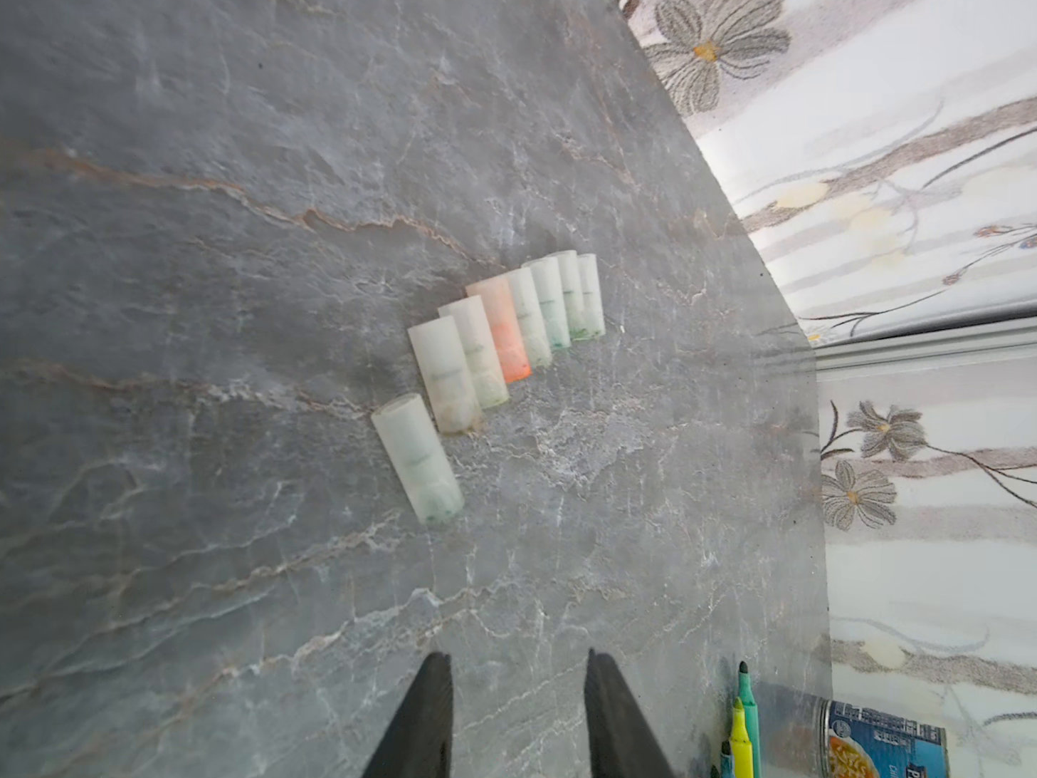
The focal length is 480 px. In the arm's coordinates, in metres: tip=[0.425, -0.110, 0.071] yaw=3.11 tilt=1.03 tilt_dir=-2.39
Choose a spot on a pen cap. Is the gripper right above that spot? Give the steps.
Pen cap: pixel (438, 350)
Going straight down, the gripper lands at: (350, 626)
Gap right in the picture ≈ 0.017 m
Gap up in the picture ≈ 0.076 m
Picture right, in the arm's axes = (cos(yaw), sin(yaw)) = (cos(3.11), sin(3.11)) = (-1.000, 0.032)
Picture up, in the arm's axes = (-sin(yaw), cos(yaw)) = (-0.032, -1.000)
Move = gap right × picture right + gap up × picture up = 0.017 × (-1.000, 0.032) + 0.076 × (-0.032, -1.000) = (-0.019, -0.075) m
New position = tip + move = (0.425, -0.110) + (-0.019, -0.075) = (0.406, -0.185) m
Length of the move = √((-0.019)² + (-0.075)²) = 0.077 m
Lined up (within 0.02 m)? 0.077 ≥ 0.02, so no
